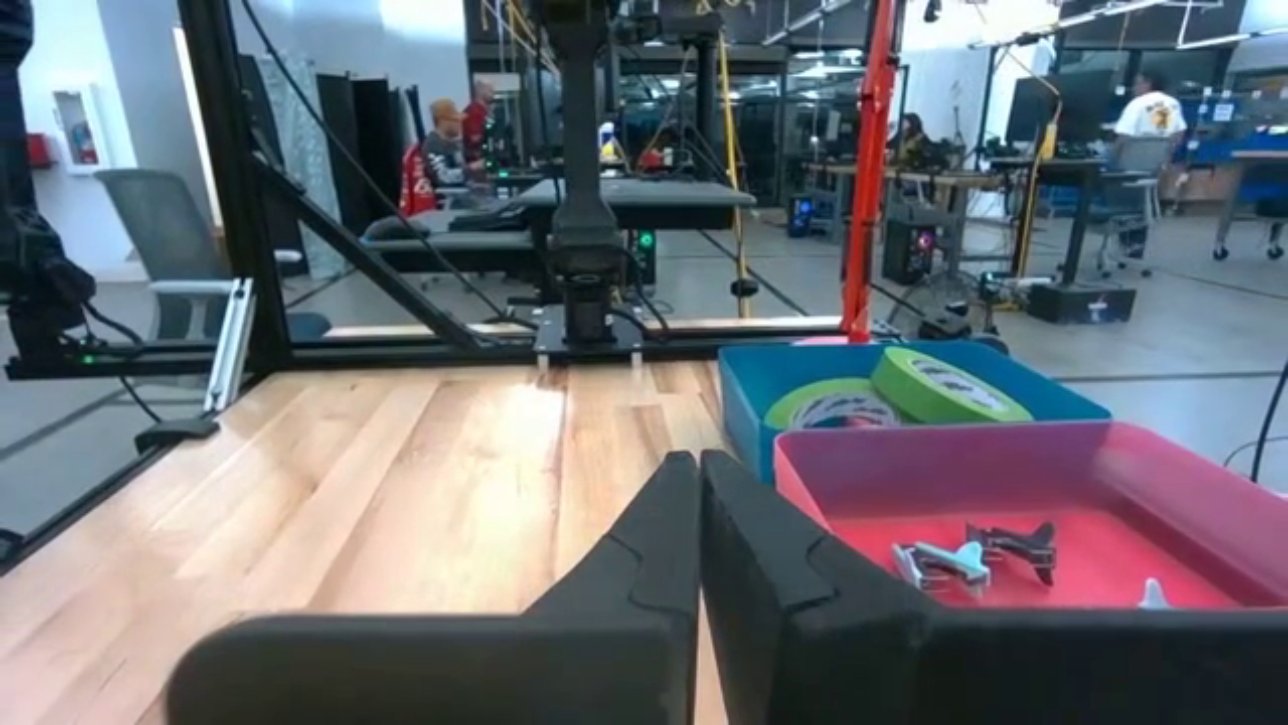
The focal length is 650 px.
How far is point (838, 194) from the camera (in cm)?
586.9
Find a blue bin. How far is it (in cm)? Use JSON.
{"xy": [767, 371], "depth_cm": 59.6}
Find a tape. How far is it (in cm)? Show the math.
Location: (834, 403)
Endpoints: (773, 405), (883, 401)
Size in pixels = √((883 - 773)² + (405 - 401)²) = 110 px
Physical size ≈ 8.7 cm
Depth = focal length × physical size / size in pixels = 650 × 8.7 / 110 = 51.4 cm
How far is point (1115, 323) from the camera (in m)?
4.039
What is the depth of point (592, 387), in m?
0.690
